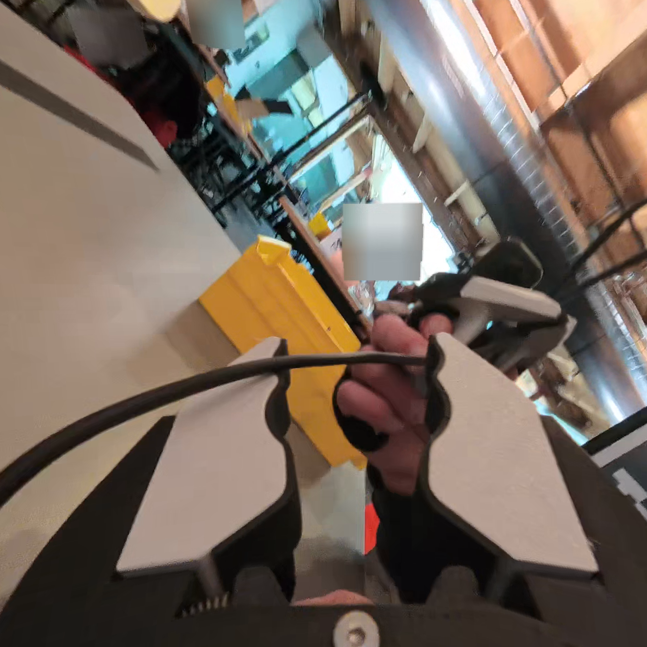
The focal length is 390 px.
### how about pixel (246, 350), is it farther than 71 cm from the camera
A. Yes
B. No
B

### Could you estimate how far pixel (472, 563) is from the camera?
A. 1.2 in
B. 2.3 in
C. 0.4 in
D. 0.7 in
B

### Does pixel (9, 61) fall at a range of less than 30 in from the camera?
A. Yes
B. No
A

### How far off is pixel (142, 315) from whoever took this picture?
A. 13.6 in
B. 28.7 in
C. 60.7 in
A

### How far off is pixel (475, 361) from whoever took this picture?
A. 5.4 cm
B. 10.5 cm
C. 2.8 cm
B

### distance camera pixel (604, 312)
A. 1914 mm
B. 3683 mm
B

